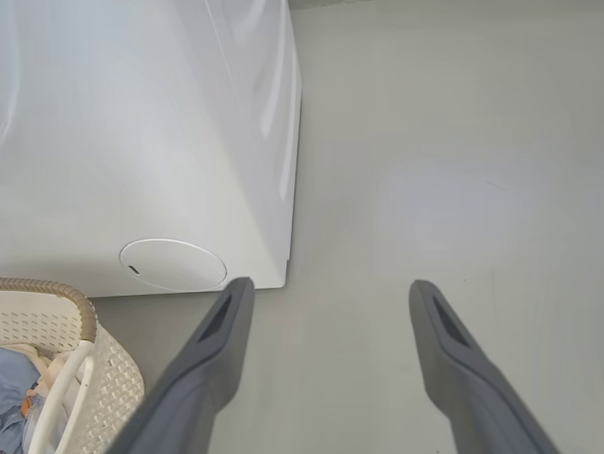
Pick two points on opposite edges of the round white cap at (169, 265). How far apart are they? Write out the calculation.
Physical size ≈ 11.1 cm
Opposite edges: (122, 265), (224, 265)
Apparent size = 224 − 122 = 102 px
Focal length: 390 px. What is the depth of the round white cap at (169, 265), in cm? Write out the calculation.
Depth = focal length × physical size / apparent size = 390 × 11.1 / 102 = 42.4 cm
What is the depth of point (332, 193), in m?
0.543
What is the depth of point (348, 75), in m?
0.702
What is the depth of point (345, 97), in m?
0.667
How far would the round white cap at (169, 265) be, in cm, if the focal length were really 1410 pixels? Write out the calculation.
Depth = focal length × physical size / apparent size = 1410 × 11.1 / 102 = 153.4 cm
